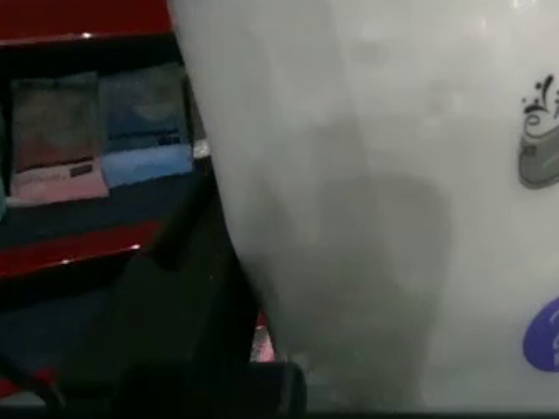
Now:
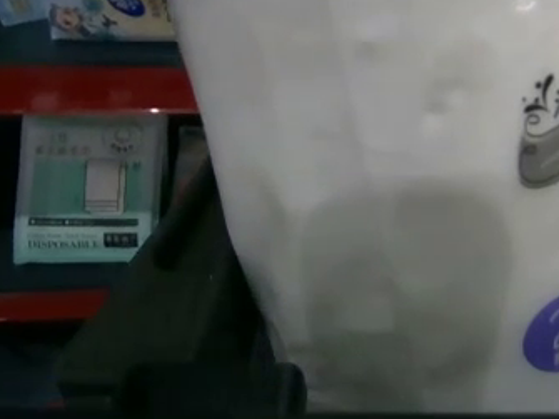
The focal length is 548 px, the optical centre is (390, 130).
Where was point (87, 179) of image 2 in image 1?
out of view
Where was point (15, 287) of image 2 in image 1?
out of view
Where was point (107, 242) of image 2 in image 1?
out of view
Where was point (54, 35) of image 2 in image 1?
out of view
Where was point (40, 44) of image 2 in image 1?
out of view
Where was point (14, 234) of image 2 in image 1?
out of view
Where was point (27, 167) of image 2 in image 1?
out of view
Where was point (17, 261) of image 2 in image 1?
out of view
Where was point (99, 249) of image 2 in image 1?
out of view
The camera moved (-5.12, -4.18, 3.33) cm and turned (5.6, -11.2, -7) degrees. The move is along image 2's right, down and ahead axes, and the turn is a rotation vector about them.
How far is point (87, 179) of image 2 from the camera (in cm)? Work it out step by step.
Match in image 1: out of view, so can't triangulate
Depth by eye ≈ 75.2 cm
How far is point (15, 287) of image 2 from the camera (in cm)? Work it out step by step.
Match in image 1: out of view, so can't triangulate
Depth by eye ≈ 73.1 cm
